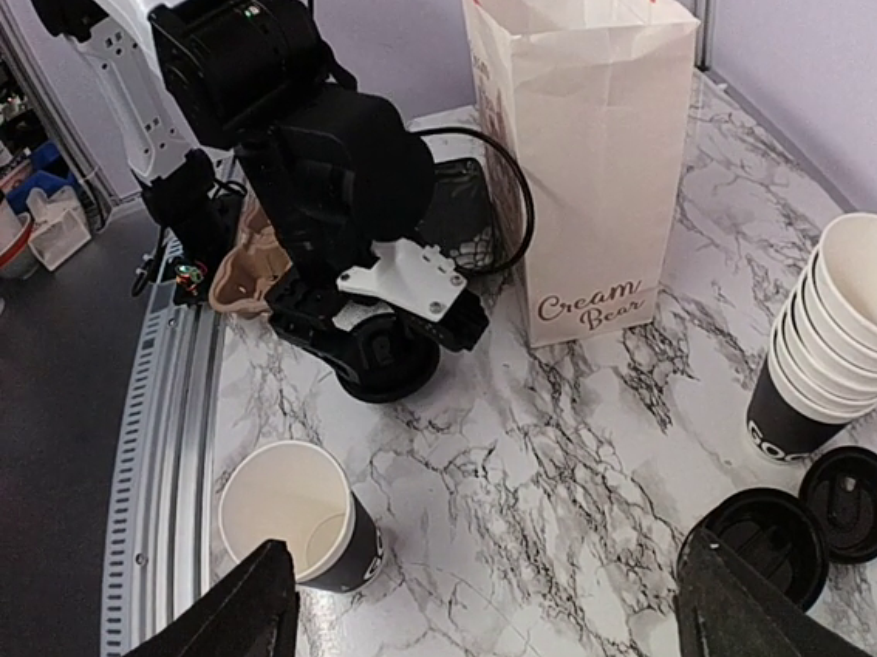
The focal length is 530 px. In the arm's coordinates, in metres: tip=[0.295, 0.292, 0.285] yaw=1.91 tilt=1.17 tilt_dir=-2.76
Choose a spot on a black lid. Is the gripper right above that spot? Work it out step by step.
Black lid: pixel (767, 526)
Where the gripper would land: (531, 652)
Offset right in the picture ≈ 0.158 m
Offset up in the picture ≈ 0.057 m
Picture right, in the arm's axes = (cos(yaw), sin(yaw)) = (cos(1.91), sin(1.91)) = (-0.333, 0.943)
Picture up, in the arm's axes = (-sin(yaw), cos(yaw)) = (-0.943, -0.333)
Move = offset right · picture right + offset up · picture up = 0.158 · (-0.333, 0.943) + 0.057 · (-0.943, -0.333) = (-0.106, 0.130) m
New position = tip + move = (0.295, 0.292) + (-0.106, 0.130) = (0.189, 0.422) m
Length of the move = √((-0.106)² + 0.130²) = 0.168 m
Lined up (within 0.02 m)? 0.168 ≥ 0.02, so no
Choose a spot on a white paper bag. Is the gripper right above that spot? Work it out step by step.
White paper bag: pixel (582, 54)
Where the gripper would land: (531, 652)
Offset right in the picture ≈ 0.055 m
Offset up in the picture ≈ 0.252 m
Picture right, in the arm's axes = (cos(yaw), sin(yaw)) = (cos(1.91), sin(1.91)) = (-0.333, 0.943)
Picture up, in the arm's axes = (-sin(yaw), cos(yaw)) = (-0.943, -0.333)
Move = offset right · picture right + offset up · picture up = 0.055 · (-0.333, 0.943) + 0.252 · (-0.943, -0.333) = (-0.256, -0.032) m
New position = tip + move = (0.295, 0.292) + (-0.256, -0.032) = (0.039, 0.260) m
Length of the move = √((-0.256)² + (-0.032)²) = 0.258 m
Lined up (within 0.02 m)? 0.258 ≥ 0.02, so no
